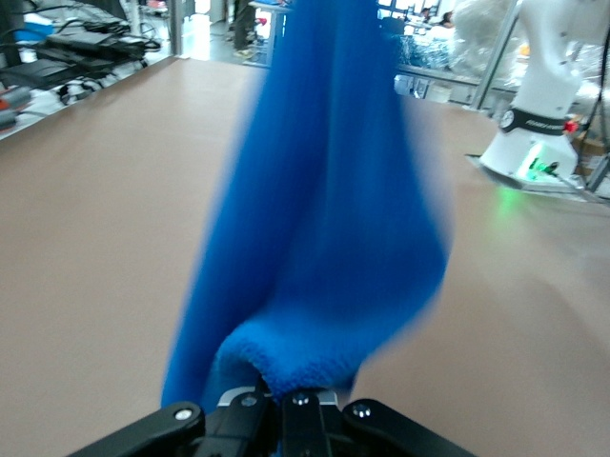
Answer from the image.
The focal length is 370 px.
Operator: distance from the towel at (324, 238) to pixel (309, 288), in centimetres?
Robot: Just about 2 cm.
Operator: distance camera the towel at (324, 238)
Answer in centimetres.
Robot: It's 12 cm away.
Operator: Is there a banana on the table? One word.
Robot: No
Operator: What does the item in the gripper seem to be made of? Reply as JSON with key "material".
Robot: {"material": "fabric"}
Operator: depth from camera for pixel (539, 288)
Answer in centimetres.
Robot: Pixel (539, 288) sits about 50 cm away.
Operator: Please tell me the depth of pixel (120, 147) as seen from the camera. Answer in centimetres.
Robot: Pixel (120, 147) sits about 67 cm away.
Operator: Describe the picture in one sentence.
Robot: A black gripper holds a blue cloth, blurred by motion, over a brown tabletop, with a white robot arm at the right and a cluttered workspace behind.
